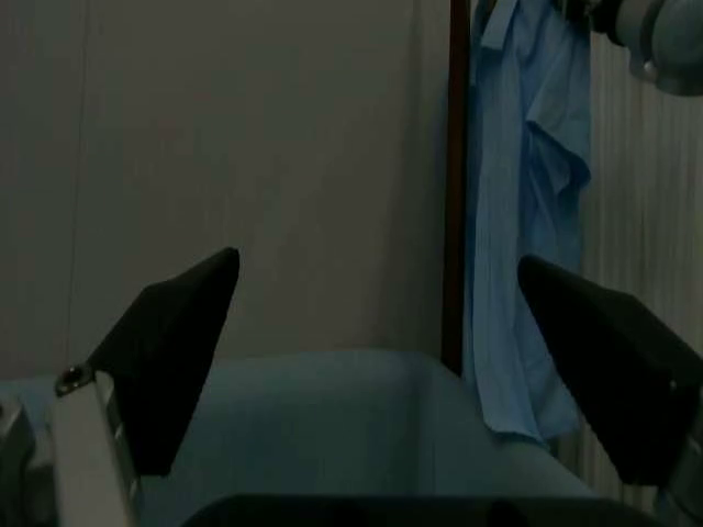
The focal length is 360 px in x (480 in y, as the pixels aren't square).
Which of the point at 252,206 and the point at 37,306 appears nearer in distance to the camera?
the point at 37,306

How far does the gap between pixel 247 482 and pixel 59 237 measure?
1.112 feet

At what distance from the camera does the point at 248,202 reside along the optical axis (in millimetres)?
593

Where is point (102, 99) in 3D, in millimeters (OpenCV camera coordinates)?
(-319, -164, 457)

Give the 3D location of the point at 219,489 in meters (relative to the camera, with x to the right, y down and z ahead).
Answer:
(-0.172, 0.224, 0.473)

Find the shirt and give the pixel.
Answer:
(527, 219)

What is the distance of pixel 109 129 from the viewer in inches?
18.21

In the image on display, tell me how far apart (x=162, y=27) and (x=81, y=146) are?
0.169 meters

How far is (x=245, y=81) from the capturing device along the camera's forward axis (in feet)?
1.924

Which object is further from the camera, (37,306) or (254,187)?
(254,187)

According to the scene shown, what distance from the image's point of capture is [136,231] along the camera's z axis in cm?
48.5

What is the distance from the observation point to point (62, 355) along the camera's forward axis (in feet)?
1.429

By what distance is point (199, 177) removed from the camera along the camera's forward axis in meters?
0.538

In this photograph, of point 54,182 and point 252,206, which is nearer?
point 54,182

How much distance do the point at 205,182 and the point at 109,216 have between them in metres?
0.134

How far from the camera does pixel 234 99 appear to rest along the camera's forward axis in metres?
0.574

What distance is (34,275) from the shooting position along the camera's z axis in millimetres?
416

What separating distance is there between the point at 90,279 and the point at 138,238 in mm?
69
